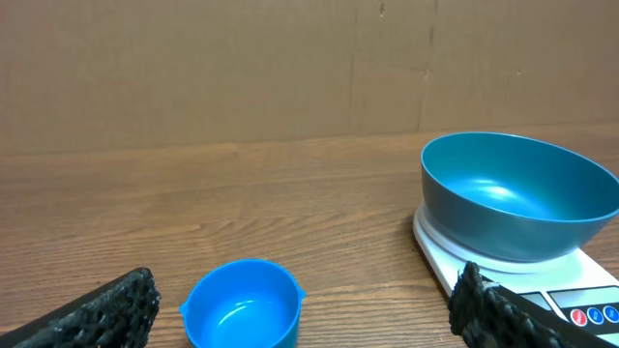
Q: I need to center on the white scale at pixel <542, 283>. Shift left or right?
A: right
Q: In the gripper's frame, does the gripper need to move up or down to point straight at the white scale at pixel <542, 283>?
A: down
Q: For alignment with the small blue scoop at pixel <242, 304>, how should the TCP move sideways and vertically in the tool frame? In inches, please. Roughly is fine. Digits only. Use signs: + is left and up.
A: [2, -6]
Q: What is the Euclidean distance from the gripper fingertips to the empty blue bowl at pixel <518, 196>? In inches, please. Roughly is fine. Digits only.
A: 14
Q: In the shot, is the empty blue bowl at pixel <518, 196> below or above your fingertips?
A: above
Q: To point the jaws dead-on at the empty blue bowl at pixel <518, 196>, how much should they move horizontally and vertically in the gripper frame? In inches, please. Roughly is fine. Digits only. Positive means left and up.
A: [-9, -4]
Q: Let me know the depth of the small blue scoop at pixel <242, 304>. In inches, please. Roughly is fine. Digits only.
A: 11
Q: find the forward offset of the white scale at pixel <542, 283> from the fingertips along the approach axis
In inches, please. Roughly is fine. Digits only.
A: 5
